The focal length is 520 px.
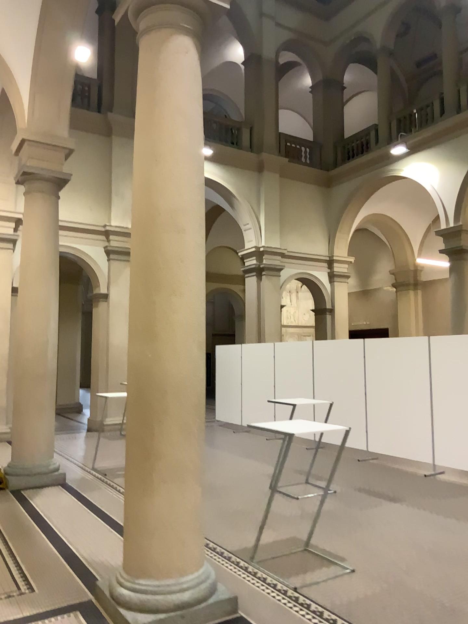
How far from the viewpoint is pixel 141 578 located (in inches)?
130

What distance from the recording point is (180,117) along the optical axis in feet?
11.5

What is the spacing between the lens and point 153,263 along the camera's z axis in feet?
11.2

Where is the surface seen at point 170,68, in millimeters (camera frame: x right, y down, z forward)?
(-429, -1630, 3562)

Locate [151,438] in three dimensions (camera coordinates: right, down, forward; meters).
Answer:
(-0.52, 0.85, 3.32)

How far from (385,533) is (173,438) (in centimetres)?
255

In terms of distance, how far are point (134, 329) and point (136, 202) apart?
2.85 feet

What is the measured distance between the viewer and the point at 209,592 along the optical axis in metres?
3.27

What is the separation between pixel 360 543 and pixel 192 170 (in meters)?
3.42

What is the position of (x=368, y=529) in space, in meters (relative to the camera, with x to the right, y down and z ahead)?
(1.26, 2.08, 4.82)

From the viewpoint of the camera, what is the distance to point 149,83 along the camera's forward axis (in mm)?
3662

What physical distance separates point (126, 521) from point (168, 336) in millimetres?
1233

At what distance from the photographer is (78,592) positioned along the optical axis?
362cm

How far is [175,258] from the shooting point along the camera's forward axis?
3.41 meters

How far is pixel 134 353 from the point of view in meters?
3.45

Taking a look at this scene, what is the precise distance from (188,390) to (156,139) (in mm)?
1710

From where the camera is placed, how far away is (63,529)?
4887 millimetres
